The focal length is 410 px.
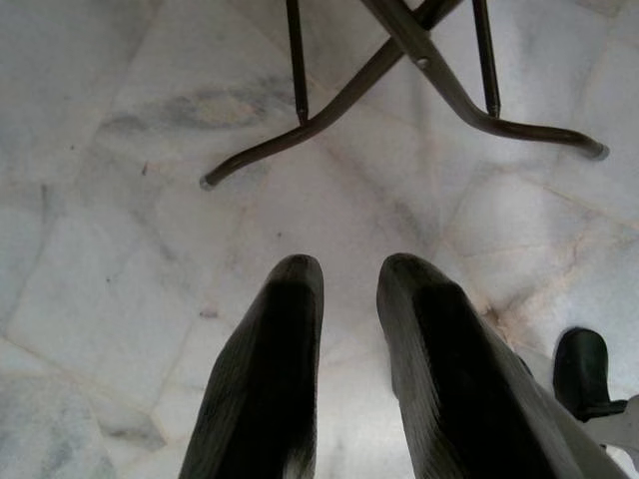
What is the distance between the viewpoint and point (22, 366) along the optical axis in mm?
741

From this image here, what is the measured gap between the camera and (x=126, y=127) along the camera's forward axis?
76.7 centimetres

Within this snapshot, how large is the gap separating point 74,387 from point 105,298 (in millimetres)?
169

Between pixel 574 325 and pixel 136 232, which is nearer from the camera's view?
pixel 574 325

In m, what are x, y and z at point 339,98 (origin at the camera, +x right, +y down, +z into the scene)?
(0.020, -0.164, 0.475)

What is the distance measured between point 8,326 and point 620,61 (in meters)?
1.169

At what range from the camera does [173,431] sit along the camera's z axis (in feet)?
2.306

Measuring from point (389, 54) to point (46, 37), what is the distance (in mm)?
846

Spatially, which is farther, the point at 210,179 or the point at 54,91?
the point at 54,91

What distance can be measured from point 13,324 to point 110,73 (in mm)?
517

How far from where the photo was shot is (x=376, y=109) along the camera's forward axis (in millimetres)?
694

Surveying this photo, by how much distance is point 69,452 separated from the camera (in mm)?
723

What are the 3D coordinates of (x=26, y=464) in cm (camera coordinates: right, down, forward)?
(-53.3, 40.8, 73.0)

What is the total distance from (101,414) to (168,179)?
17.23 inches

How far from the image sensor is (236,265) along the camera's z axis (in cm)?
70.6

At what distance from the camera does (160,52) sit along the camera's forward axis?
786mm

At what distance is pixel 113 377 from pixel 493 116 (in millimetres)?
752

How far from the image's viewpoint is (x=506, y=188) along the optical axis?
26.20 inches

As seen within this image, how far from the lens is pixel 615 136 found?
0.656 meters

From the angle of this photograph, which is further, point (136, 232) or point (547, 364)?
point (136, 232)

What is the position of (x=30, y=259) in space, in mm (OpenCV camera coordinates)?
(-548, 41, 757)
